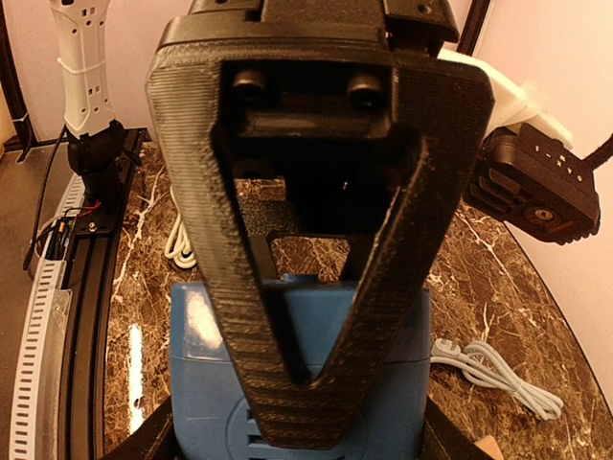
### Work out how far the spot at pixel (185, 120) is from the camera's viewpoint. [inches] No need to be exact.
2

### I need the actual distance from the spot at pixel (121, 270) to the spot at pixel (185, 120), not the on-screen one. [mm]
425

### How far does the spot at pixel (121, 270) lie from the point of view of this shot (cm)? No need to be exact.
40

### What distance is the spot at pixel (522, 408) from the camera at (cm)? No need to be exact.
33

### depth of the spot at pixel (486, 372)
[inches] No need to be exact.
13

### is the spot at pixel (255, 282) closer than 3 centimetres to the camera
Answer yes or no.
no

